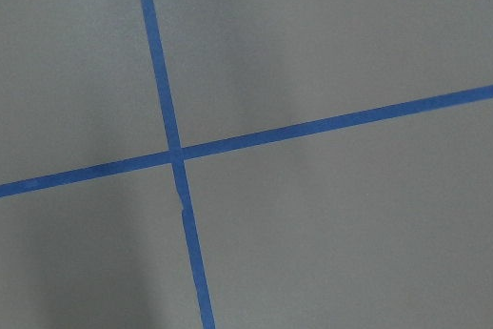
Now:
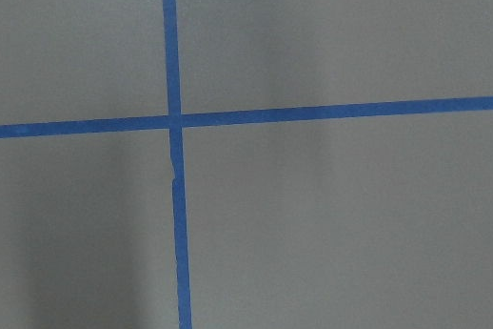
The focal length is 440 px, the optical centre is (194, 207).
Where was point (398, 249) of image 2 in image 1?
[407, 247]
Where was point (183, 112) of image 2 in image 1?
[182, 145]
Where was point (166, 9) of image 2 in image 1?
[152, 51]
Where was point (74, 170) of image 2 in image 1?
[87, 215]
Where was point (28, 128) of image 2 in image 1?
[37, 181]
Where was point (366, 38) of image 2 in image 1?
[346, 51]
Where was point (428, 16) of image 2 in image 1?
[402, 22]
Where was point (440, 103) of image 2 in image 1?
[425, 102]
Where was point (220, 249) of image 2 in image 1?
[236, 271]
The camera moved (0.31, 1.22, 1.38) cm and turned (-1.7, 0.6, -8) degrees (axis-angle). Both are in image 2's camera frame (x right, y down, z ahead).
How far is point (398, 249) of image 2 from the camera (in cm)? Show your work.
Match in image 1: (407, 247)
Lens distortion: small
Corrected for the turn = (407, 247) rotated by (1.7, -0.6, 8) degrees = (394, 262)
Shift in y = 262 - 249 = 13 px
Pixels from centre = 262 - 207 = 55 px
Depth = (focal length * move down - pixels from centre * move ahead) / shift = (440 * 1.22 - 55 * 1.38) / 13 = (536.8 - 75.9) / 13 = 460.9 / 13 = 35.5 cm
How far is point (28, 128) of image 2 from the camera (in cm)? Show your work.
Match in image 1: (37, 181)
Lens distortion: small
Corrected for the turn = (37, 181) rotated by (1.7, -0.6, 8) degrees = (37, 146)
Shift in y = 146 - 128 = 18 px
Pixels from centre = 146 - 207 = -61 px
Depth = (focal length * move down - pixels from centre * move ahead) / shift = (440 * 1.22 - (-61) * 1.38) / 18 = (536.8 - (-84.18)) / 18 = 620.98 / 18 = 34.5 cm
